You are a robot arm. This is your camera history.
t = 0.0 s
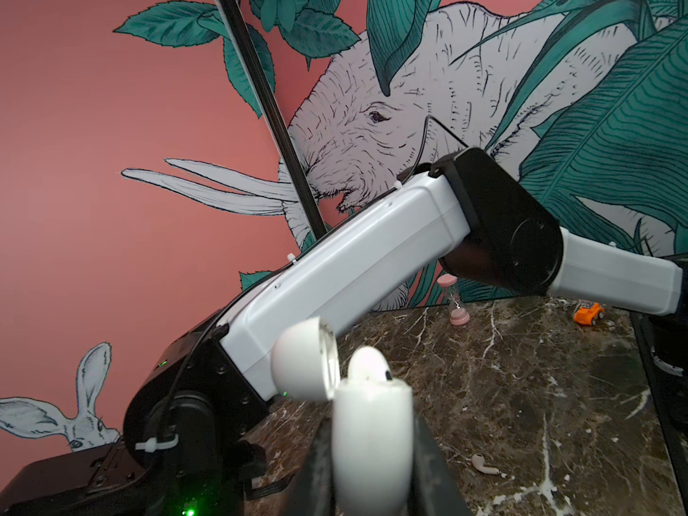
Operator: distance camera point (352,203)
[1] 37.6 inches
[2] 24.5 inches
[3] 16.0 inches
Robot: 1
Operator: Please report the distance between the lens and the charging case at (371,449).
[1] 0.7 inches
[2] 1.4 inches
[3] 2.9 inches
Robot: 3
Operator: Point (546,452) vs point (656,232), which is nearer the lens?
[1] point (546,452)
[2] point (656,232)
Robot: 1
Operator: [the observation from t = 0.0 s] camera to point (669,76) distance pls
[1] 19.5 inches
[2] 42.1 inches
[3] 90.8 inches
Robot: 1
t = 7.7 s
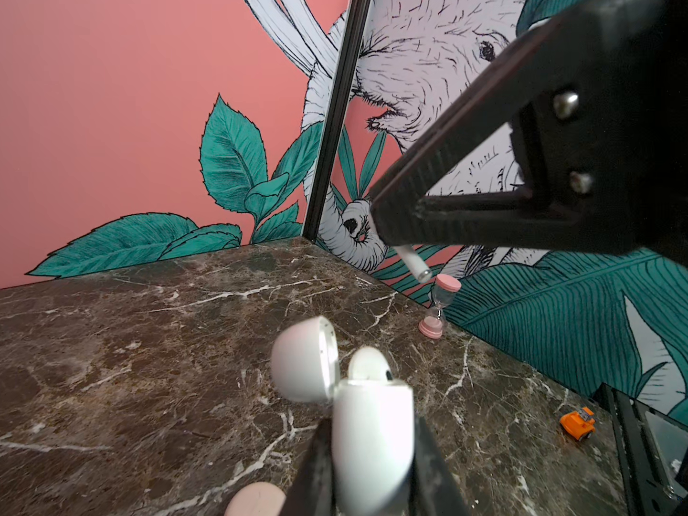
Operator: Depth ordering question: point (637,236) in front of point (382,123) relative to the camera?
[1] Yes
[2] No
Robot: 1
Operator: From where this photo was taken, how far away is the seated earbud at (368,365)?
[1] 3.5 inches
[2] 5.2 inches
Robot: 1
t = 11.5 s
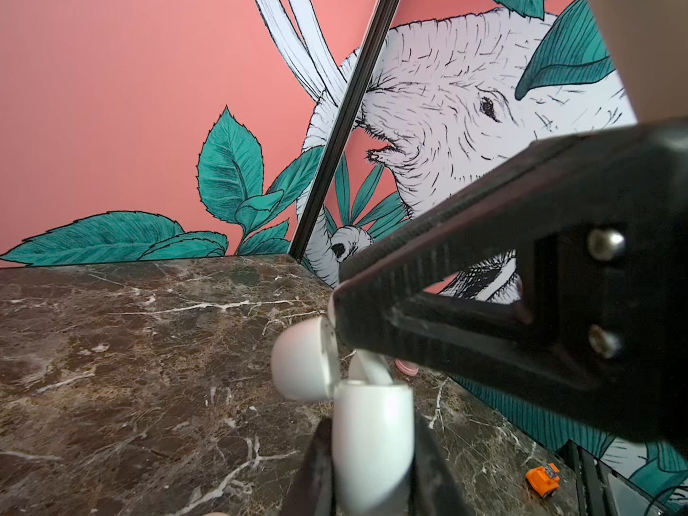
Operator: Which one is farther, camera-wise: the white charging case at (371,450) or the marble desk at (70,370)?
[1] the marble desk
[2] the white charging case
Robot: 1
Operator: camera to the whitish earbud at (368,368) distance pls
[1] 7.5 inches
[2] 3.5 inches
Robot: 2
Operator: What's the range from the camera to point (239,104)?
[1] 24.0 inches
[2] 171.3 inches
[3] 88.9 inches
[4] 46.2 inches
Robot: 1
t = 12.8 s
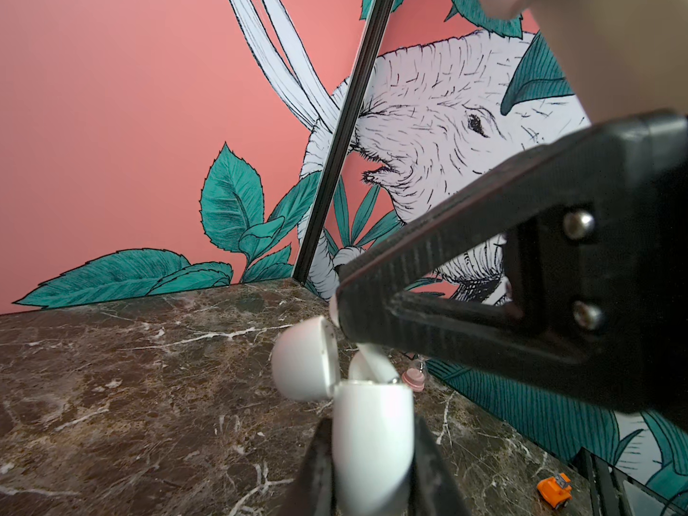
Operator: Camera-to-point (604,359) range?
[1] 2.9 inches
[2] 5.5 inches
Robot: 1
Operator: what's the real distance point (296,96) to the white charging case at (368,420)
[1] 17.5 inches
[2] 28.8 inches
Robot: 2
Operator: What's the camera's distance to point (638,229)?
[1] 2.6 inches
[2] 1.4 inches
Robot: 1
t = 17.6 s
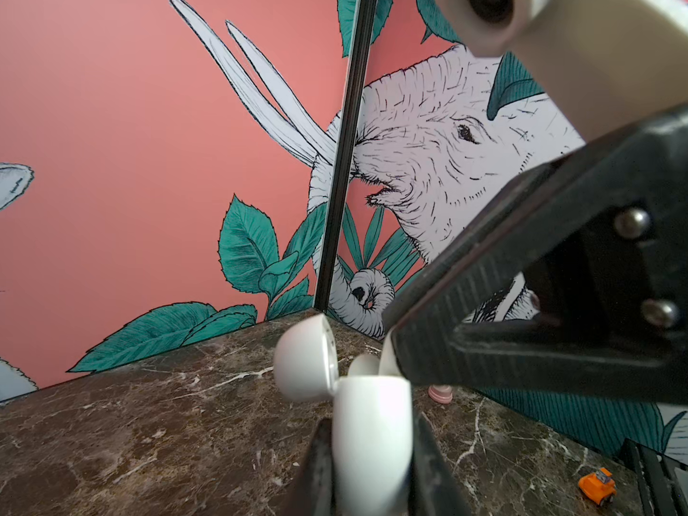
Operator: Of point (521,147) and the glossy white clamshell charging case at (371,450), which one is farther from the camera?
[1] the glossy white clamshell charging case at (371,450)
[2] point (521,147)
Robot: 2
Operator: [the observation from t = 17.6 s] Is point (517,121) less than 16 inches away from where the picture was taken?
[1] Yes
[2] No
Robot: 2
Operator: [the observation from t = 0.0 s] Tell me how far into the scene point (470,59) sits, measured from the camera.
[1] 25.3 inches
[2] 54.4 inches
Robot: 1
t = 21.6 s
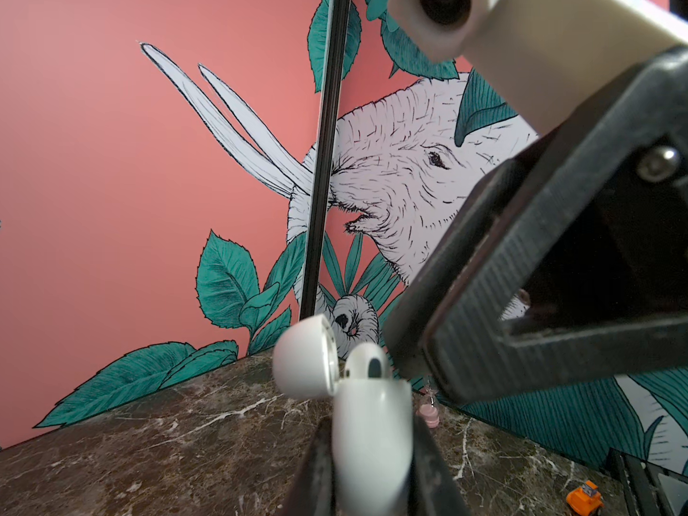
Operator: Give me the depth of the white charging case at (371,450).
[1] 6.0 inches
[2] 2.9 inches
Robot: 2
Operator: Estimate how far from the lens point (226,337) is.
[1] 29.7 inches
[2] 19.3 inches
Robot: 1
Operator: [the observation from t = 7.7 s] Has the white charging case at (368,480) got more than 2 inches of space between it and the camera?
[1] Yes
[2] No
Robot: 1
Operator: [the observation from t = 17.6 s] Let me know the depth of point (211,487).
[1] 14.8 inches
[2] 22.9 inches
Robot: 1
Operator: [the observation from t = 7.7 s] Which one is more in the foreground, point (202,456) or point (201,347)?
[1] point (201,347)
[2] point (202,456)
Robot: 2
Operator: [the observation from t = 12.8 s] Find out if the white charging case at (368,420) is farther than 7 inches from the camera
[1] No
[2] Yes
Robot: 1
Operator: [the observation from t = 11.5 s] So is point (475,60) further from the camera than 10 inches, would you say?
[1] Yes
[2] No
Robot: 1
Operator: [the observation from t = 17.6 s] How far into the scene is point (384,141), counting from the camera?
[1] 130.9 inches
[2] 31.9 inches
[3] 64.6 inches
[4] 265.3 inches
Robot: 2
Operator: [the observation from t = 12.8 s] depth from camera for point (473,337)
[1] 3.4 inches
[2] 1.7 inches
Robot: 1
